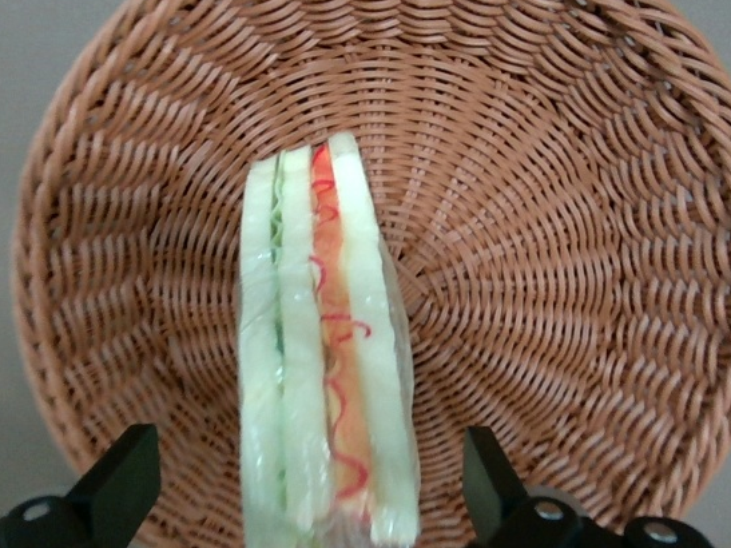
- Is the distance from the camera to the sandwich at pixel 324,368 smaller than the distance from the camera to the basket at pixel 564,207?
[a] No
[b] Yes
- [b]
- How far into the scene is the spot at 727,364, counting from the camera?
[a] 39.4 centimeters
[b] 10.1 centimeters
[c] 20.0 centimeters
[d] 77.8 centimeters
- [c]
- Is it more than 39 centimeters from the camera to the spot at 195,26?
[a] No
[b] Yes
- [a]
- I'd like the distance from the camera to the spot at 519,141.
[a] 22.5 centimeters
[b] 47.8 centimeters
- [a]
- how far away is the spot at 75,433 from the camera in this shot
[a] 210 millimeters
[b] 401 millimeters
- [a]
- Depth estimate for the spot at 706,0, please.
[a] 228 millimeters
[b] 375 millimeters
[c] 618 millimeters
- [a]
